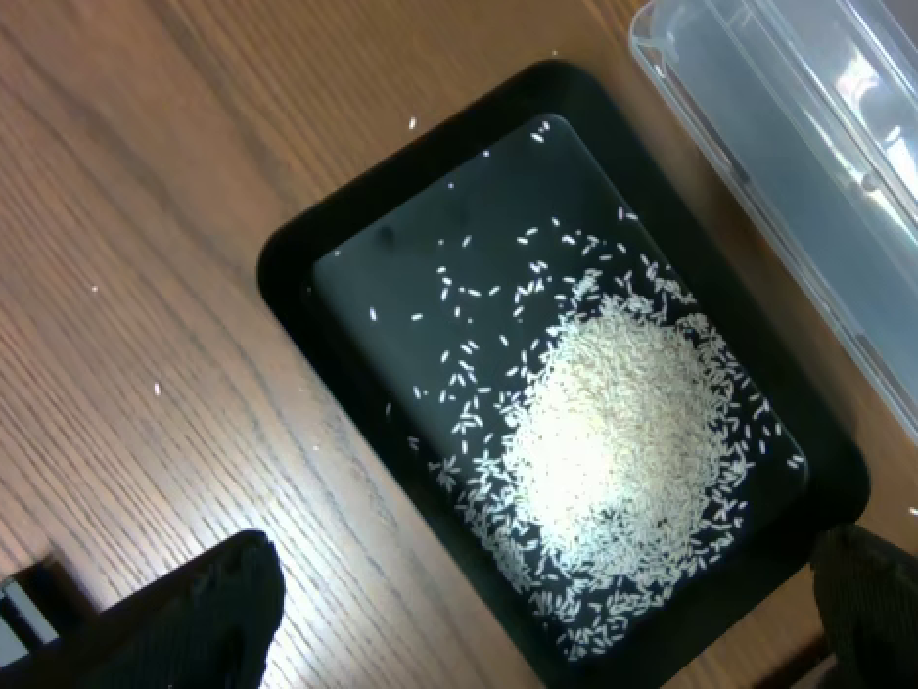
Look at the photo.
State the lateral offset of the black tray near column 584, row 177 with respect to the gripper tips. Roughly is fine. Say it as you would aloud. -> Two centimetres right.
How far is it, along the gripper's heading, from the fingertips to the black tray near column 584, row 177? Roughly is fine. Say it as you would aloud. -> Twenty-seven centimetres.
